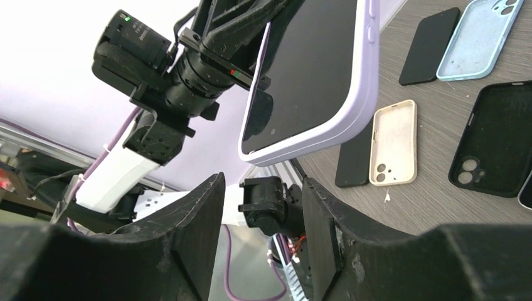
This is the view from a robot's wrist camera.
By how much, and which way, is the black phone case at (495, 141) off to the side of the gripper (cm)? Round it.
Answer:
right by 29
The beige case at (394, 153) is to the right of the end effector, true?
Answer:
Yep.
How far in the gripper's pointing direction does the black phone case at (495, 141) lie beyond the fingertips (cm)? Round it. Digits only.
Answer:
14
